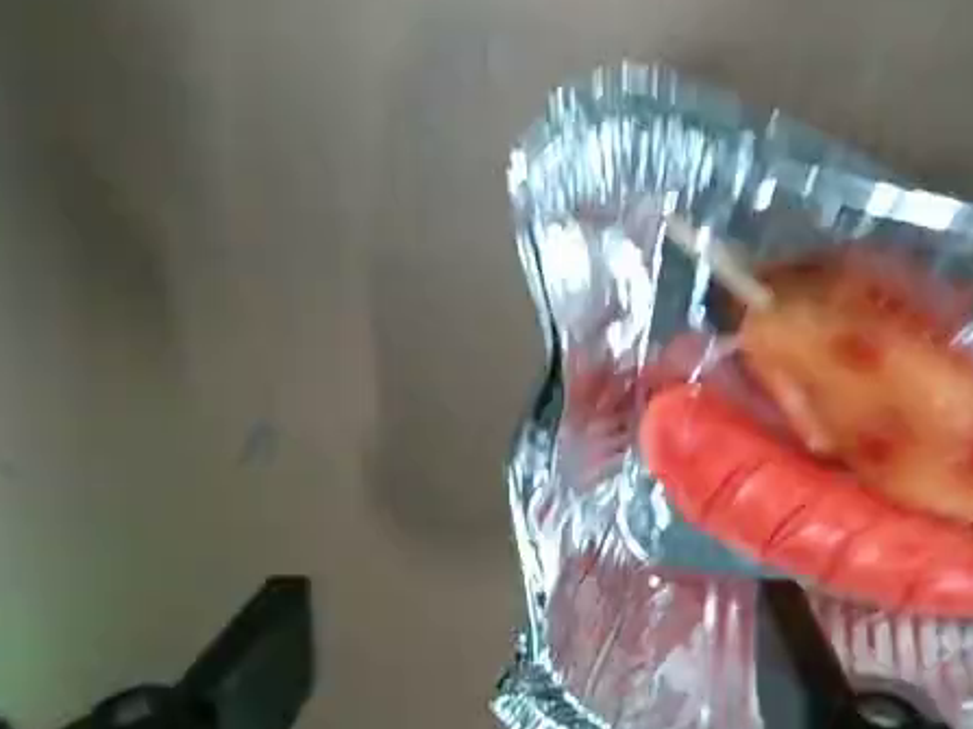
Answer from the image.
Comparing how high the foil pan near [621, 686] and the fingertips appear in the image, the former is lower.
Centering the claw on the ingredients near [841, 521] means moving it 0.061m right and 0.009m up.
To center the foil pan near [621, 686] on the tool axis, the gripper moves 0.016m right and 0.030m down.
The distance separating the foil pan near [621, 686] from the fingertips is 0.040m.
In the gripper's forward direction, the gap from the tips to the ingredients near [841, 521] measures 0.018m.
